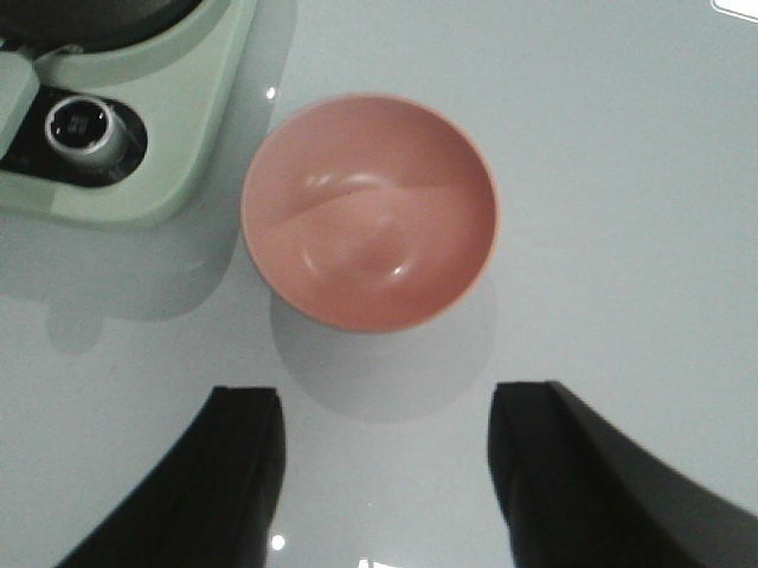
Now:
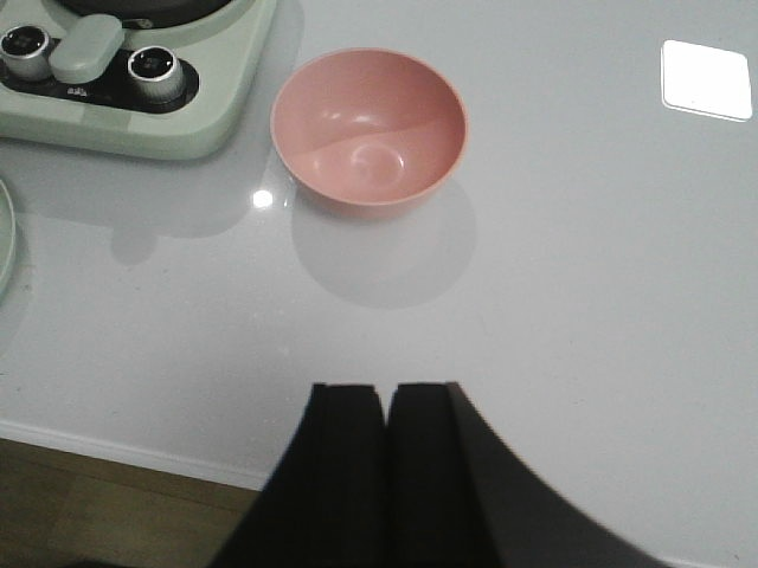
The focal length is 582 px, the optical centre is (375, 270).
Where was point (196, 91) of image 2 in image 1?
[142, 154]
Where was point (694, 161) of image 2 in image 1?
out of view
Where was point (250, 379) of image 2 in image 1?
hidden
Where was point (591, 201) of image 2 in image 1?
[638, 291]
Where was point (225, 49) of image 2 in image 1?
[184, 86]
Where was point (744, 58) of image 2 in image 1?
out of view
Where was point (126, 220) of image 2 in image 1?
[65, 296]
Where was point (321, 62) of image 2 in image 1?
[310, 112]
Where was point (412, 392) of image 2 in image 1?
on the gripper
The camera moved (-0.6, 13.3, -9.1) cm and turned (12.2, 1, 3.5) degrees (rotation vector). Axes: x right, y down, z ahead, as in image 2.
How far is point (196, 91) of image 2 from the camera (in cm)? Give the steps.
In image 1: (142, 154)
Lens distortion: small
With the camera's turn undone = (142, 154) rotated by (-12.2, -1, -3.5) degrees = (131, 294)
Disparity in y = 294 - 91 = 203 px
Pixels from centre = 294 - 270 = 24 px
Depth = (focal length * move down - pixels from centre * move ahead) / disparity = (582 * 13.3 - 24 * (-9.1)) / 203 = (7740.6 - (-218.4)) / 203 = 7959 / 203 = 39.2 cm
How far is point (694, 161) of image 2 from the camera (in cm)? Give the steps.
In image 1: out of view, so can't triangulate
Depth: about 47.2 cm
